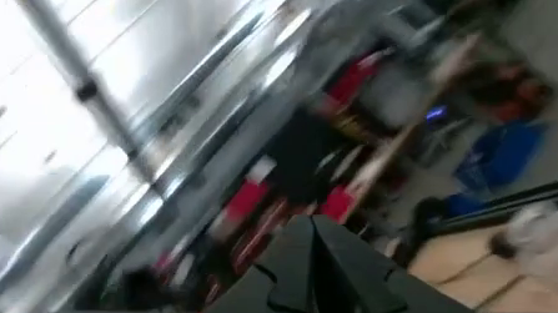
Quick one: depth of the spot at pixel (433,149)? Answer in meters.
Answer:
It's about 3.757m away.
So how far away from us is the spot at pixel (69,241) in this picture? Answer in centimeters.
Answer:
The camera is 330.7cm from the spot at pixel (69,241).
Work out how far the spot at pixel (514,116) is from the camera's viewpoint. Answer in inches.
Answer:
123.7in, roughly.
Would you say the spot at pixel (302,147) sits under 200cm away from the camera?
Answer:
No
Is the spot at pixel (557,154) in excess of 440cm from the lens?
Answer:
No
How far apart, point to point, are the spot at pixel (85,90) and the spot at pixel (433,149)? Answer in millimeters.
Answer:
Roughly 2968mm.
